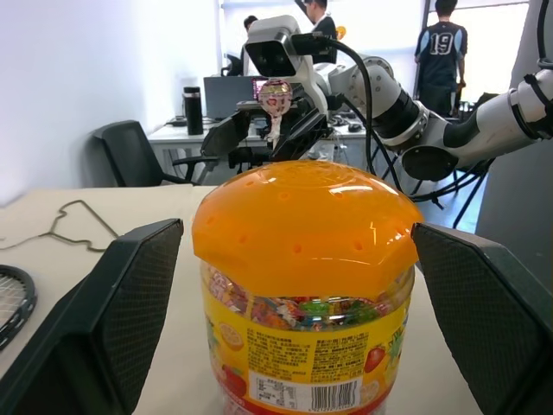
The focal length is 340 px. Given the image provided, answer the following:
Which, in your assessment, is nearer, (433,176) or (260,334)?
(260,334)

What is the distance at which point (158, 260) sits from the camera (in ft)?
0.264

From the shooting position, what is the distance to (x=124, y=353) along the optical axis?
6.4cm

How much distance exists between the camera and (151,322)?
0.075 m

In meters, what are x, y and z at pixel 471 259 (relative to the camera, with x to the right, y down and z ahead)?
(0.042, 0.011, 0.073)

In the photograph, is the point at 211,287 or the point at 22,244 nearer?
the point at 211,287

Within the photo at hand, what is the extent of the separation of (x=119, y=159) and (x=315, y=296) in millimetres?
1094

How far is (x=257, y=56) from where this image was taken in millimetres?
303

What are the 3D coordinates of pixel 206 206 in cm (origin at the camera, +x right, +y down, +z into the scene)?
(-3.8, -0.1, 18.6)

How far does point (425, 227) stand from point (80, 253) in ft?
1.788

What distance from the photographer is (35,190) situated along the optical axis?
78.8 cm

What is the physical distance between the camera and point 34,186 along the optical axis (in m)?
0.811

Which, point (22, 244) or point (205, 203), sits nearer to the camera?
point (205, 203)

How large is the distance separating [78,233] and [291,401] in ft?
1.748

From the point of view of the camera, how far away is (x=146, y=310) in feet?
0.239

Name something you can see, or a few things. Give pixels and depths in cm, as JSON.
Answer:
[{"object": "jar label", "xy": [301, 367], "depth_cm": 17.1}]

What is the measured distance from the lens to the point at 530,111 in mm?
338

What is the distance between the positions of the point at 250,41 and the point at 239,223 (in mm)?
203
